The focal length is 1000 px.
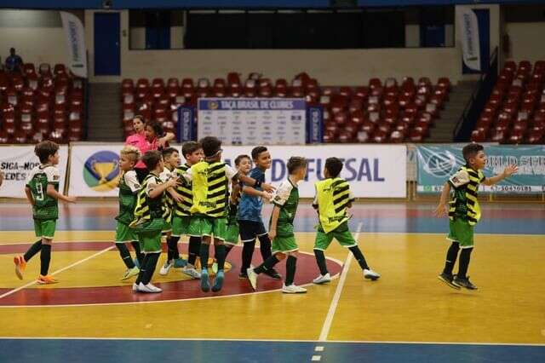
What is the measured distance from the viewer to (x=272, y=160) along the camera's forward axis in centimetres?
2775

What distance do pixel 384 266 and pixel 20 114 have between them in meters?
23.3

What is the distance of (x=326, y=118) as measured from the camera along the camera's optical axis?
34.2 meters

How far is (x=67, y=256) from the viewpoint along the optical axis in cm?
1582

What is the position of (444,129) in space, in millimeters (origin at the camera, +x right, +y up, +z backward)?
(5876, 1764, -34281)

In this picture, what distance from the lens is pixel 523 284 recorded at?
499 inches

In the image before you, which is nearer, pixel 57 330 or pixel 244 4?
pixel 57 330

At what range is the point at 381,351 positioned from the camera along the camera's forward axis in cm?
871

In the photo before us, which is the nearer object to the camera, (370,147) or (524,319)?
(524,319)

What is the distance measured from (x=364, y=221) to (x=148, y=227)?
10607mm

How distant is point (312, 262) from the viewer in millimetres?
14828

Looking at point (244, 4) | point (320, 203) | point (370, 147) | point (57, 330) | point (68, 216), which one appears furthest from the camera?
point (244, 4)

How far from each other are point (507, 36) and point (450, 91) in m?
3.67

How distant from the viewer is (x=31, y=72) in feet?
122

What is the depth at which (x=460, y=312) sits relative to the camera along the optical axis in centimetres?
1063

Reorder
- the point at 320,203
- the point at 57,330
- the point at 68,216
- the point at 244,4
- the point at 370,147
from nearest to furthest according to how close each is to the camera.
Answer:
the point at 57,330 → the point at 320,203 → the point at 68,216 → the point at 370,147 → the point at 244,4

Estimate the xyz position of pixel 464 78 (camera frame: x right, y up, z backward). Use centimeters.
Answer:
(712, 381, -3712)

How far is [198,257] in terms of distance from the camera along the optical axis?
1438 centimetres

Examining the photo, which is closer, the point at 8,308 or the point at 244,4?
the point at 8,308

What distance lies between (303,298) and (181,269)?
2989mm

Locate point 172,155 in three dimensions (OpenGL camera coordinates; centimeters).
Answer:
(-140, 36, -1397)

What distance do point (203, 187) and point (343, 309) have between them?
2.44 metres

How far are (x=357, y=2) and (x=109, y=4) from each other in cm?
862
